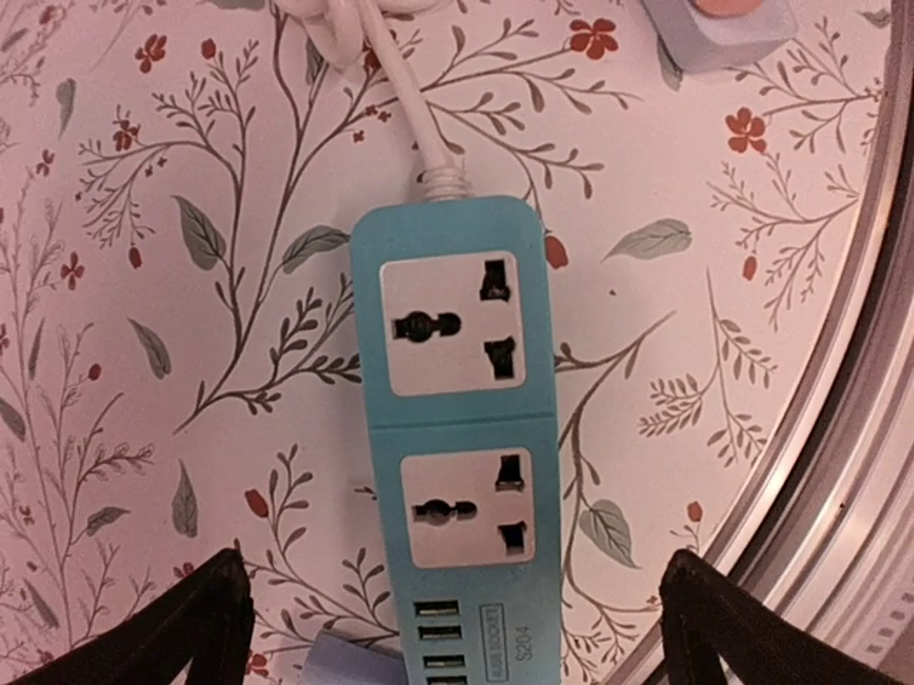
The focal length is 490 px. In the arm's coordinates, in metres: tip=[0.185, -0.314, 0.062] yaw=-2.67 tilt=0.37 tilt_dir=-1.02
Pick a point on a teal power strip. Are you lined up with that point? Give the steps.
Teal power strip: at (449, 274)
Where the gripper would land: (458, 524)
Error right in the picture ≈ -0.004 m
Error up in the picture ≈ 0.066 m
Picture right, in the arm's axes = (cos(yaw), sin(yaw)) = (cos(-2.67), sin(-2.67)) = (-0.891, -0.454)
Picture up, in the arm's axes = (-sin(yaw), cos(yaw)) = (0.454, -0.891)
Move = error right × picture right + error up × picture up = -0.004 × (-0.891, -0.454) + 0.066 × (0.454, -0.891) = (0.034, -0.057) m
Goal = tip + move = (0.185, -0.314) + (0.034, -0.057) = (0.219, -0.371) m
Length of the move = √(0.034² + (-0.057)²) = 0.066 m
Lined up (within 0.02 m)? 0.066 ≥ 0.02, so no
